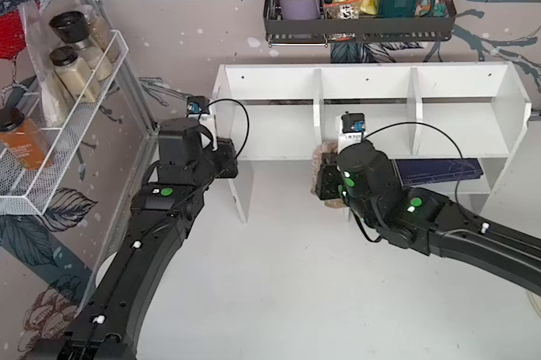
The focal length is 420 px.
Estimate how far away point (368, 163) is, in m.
0.563
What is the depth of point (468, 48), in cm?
114.3
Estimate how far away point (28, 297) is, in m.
0.801
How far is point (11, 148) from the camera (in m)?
0.674
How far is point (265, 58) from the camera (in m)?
1.141
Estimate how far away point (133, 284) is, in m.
0.471
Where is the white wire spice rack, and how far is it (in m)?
(17, 186), 0.698 m
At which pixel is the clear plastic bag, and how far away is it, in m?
(56, 104), 0.716 m
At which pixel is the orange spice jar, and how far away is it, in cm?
(26, 142), 67.4 cm
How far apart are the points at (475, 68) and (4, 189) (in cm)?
86.1
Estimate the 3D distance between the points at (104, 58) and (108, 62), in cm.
2.0
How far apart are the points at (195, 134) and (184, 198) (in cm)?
10.5
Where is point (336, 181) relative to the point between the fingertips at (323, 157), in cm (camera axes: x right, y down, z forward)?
2.3, 3.8, -10.3
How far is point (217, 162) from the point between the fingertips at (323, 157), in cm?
19.1
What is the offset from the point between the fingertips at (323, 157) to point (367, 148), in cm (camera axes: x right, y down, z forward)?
6.5, -1.3, -19.7
